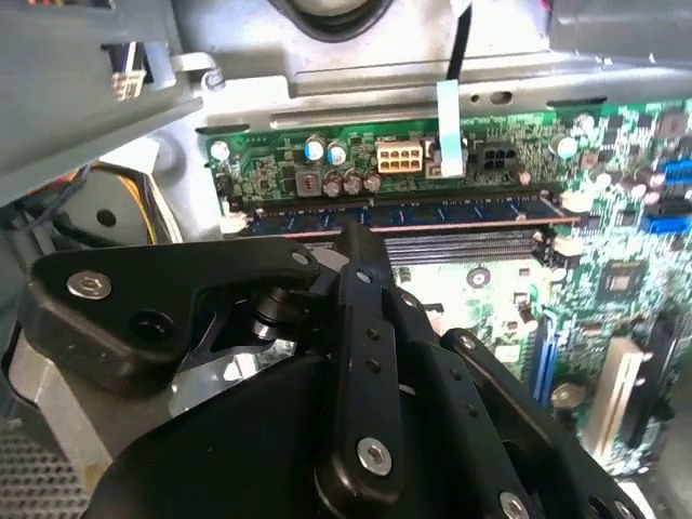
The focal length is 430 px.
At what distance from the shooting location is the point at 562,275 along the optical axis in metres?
0.213

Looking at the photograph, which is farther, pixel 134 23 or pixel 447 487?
pixel 134 23

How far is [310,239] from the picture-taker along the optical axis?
6.75 inches

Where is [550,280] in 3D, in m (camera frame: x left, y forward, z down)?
(-0.105, 0.217, 0.011)

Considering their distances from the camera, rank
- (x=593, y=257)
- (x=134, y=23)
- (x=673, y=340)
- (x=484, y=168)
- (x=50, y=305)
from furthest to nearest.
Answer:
(x=673, y=340)
(x=593, y=257)
(x=484, y=168)
(x=134, y=23)
(x=50, y=305)

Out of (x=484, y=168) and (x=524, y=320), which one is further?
(x=524, y=320)

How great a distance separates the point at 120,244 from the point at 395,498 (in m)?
0.214

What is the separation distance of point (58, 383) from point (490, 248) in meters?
0.181

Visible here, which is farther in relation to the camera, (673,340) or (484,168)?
(673,340)

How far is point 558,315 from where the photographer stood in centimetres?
22.7

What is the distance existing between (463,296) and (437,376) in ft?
0.468

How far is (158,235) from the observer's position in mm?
211

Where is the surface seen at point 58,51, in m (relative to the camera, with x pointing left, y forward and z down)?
(0.070, 0.104, -0.051)

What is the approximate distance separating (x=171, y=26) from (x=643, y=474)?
1.225ft

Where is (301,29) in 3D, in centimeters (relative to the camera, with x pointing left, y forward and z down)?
(1.8, 17.3, -9.3)

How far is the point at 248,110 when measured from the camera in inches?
7.49

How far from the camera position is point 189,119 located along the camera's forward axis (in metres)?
0.194

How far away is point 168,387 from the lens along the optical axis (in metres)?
0.071

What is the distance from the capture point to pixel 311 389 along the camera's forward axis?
79 mm

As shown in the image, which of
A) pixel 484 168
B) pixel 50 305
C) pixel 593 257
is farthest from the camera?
pixel 593 257

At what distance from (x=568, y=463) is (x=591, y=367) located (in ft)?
0.617

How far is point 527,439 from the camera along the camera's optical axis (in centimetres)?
9.3

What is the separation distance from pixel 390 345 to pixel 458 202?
0.364 ft
